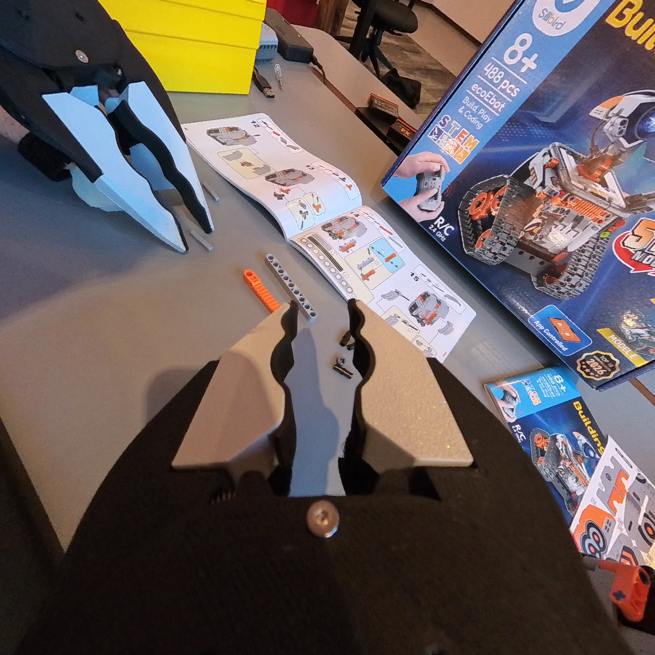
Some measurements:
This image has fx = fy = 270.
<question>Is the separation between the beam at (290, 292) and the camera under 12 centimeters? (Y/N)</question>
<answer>N</answer>
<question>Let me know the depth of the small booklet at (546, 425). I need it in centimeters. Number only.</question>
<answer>25.9</answer>
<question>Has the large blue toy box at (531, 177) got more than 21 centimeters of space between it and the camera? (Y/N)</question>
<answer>Y</answer>
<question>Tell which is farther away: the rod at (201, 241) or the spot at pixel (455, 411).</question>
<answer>rod at (201, 241)</answer>
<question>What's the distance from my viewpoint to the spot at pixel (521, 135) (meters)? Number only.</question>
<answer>0.255</answer>
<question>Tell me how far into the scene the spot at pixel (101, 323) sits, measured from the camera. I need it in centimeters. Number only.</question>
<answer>17.8</answer>
